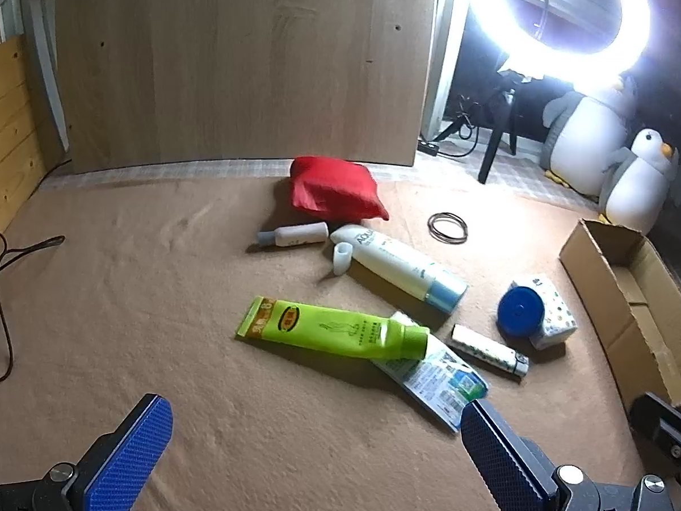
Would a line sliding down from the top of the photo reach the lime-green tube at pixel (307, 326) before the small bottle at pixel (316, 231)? no
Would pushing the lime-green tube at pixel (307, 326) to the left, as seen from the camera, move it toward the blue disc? no
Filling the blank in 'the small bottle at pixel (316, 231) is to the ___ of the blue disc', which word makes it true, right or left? left
